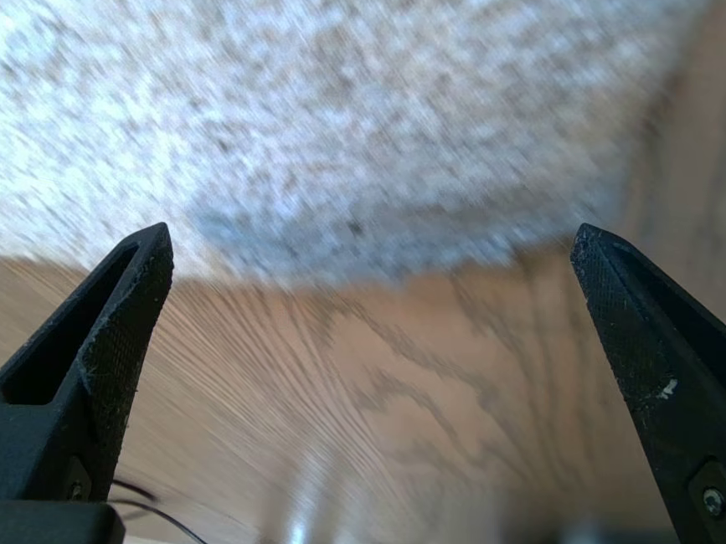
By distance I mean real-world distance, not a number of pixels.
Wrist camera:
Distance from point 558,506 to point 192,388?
11.6 in
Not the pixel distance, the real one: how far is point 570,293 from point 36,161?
6.9 in
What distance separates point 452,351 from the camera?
9.5 in
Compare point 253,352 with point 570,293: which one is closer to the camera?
Point 570,293
